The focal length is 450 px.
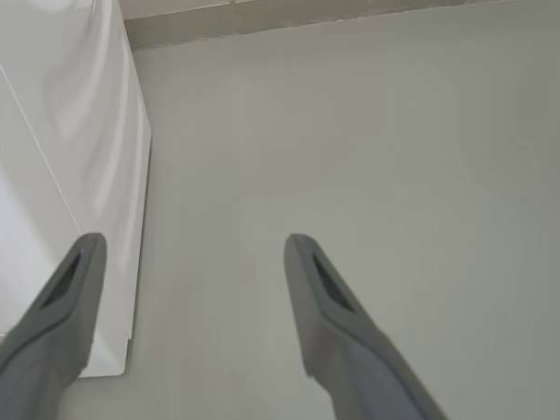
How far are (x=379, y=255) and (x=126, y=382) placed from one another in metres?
0.305

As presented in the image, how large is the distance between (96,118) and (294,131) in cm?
35.5

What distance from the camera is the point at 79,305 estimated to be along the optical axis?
0.251 feet

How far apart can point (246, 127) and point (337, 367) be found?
647 mm

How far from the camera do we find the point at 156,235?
570mm

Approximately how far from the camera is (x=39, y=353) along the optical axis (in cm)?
6.4

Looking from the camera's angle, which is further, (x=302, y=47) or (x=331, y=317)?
(x=302, y=47)

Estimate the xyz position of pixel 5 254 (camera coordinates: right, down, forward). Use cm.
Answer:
(-18.5, 3.2, 28.0)

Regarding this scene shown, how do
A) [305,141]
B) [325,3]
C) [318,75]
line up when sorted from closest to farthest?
[305,141] → [318,75] → [325,3]

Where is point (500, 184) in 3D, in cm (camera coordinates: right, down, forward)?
(25.9, -3.3, 61.1)

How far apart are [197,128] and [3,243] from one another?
0.467m

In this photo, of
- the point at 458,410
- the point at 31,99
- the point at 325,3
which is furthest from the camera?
the point at 325,3

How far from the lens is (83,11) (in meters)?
0.385

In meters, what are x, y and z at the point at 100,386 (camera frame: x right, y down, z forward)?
(-0.181, 0.180, 0.445)

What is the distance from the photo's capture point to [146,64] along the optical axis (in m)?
0.850

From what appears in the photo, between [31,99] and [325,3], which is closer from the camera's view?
[31,99]

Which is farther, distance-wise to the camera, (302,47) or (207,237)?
(302,47)

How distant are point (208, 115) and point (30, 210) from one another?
500 mm

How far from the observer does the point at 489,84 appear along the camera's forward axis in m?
0.743

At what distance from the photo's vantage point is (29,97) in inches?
10.17

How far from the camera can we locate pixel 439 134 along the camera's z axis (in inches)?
26.54

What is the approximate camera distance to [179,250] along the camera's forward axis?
553 millimetres

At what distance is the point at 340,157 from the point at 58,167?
1.399 ft
